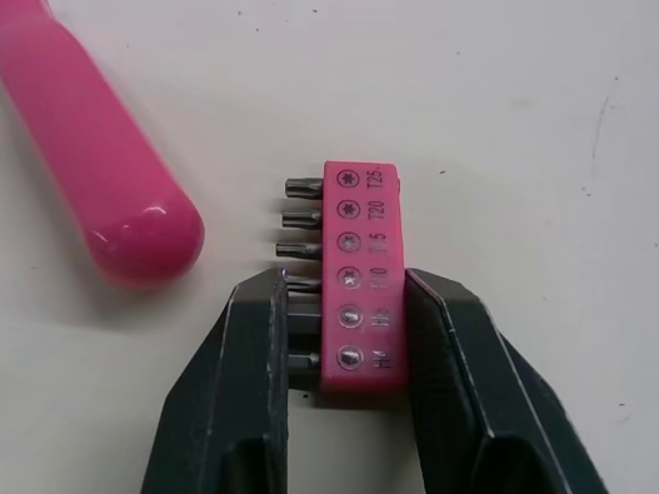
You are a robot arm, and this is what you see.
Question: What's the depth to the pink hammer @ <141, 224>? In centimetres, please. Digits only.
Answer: 8.8

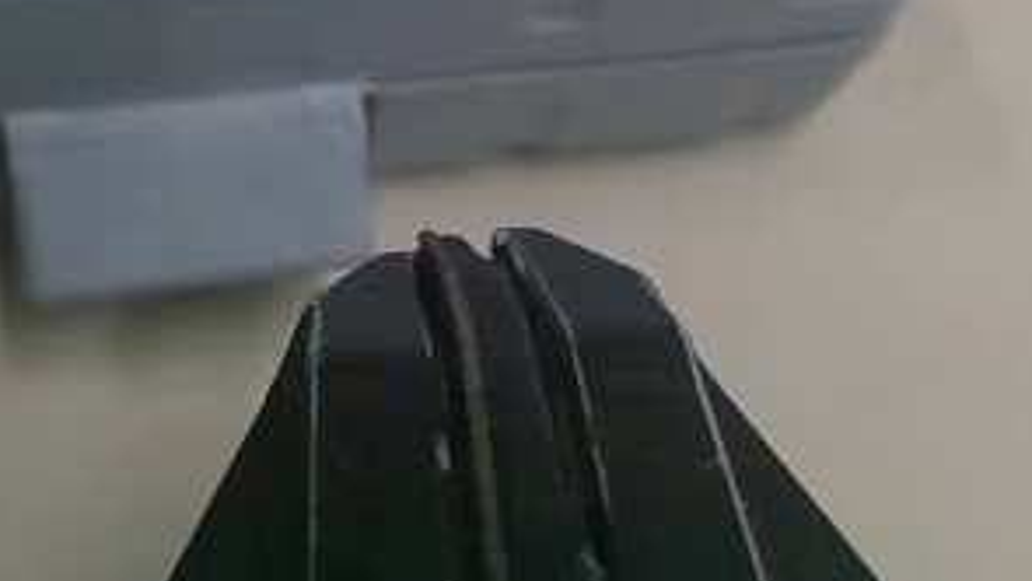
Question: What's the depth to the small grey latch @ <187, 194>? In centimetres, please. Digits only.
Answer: 14.7

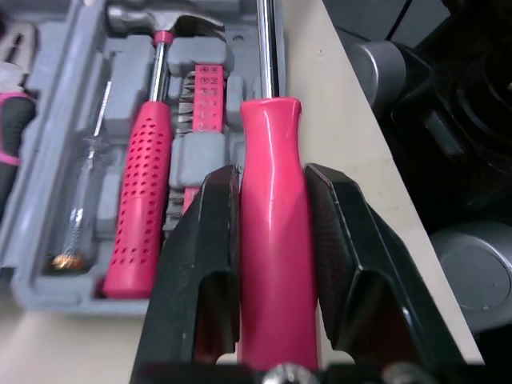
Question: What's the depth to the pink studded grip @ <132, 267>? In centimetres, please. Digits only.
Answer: 13.7

